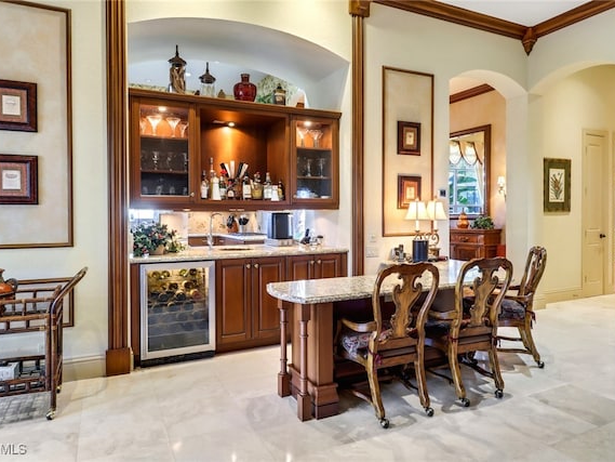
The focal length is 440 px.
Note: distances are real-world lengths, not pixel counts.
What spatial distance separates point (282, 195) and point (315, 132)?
2.59 ft

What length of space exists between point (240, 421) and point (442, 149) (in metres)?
3.87

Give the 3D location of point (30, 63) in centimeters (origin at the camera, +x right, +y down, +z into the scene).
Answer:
(-213, -129, 331)

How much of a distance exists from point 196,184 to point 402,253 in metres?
2.31

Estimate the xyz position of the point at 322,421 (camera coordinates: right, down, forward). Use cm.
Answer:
(9, 121, 279)

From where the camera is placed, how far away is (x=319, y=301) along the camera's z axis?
8.63 feet

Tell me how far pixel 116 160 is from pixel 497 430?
337cm

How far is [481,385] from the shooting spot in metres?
3.36

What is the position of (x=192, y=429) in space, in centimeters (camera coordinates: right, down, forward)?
(-71, 122, 268)

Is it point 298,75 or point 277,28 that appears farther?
point 298,75

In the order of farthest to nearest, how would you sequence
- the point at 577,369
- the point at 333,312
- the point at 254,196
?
the point at 254,196
the point at 577,369
the point at 333,312

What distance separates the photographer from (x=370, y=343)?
2741mm

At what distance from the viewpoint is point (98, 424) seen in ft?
8.92

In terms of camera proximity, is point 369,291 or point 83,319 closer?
point 369,291

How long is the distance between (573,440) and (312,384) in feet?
5.07

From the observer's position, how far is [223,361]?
3.91 meters

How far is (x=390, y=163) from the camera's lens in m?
4.95

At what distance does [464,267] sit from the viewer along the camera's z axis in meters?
2.91

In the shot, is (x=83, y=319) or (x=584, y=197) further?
(x=584, y=197)

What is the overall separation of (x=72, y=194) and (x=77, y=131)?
1.64ft

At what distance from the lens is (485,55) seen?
5519 mm

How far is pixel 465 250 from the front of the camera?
290 inches

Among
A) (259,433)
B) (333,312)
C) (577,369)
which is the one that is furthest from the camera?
(577,369)
